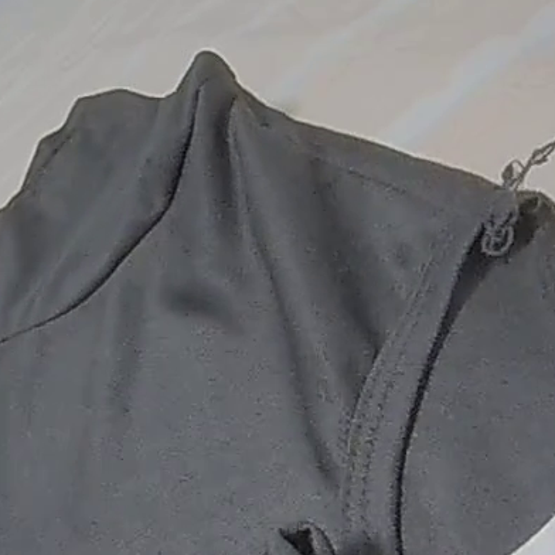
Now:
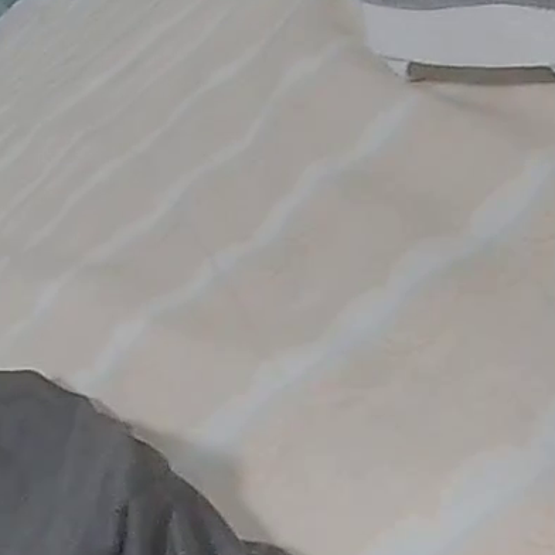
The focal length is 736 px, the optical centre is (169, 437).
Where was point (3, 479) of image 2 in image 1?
[92, 163]
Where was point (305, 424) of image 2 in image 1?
[347, 68]
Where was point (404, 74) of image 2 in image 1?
out of view
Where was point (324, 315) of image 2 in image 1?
[368, 5]
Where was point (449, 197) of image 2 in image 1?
out of view
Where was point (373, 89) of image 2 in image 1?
out of view
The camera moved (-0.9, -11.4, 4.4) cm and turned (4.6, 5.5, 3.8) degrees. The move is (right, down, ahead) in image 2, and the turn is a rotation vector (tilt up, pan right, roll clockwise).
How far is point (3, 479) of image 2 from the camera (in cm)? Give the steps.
Match in image 1: (92, 163)
Lens distortion: too large to triangulate
Depth by eye ~ 29.1 cm
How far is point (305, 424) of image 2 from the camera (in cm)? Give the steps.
Match in image 1: (347, 68)
Lens distortion: too large to triangulate
Depth by eye ~ 22.1 cm
